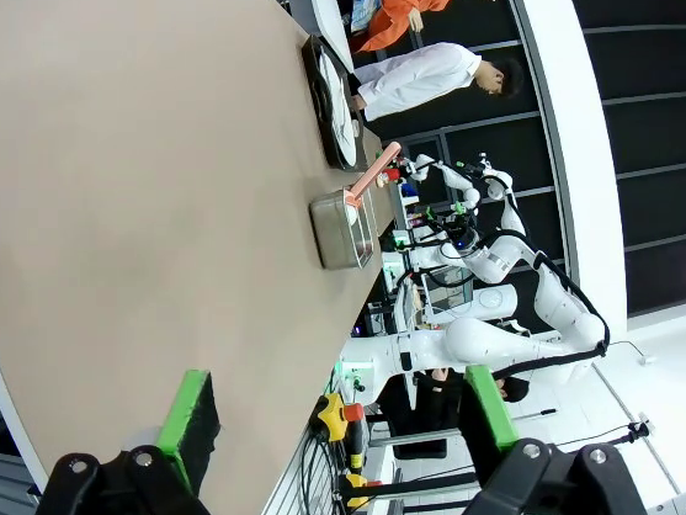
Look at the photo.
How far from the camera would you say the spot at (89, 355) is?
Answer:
That's 0.202 m.
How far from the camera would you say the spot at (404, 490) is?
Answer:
That's 0.806 m.
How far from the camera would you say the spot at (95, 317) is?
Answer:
That's 0.212 m.
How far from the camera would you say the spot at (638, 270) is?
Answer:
That's 4.090 m.
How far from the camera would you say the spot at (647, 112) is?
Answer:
That's 3.762 m.
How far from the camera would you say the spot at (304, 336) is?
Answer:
That's 0.528 m.
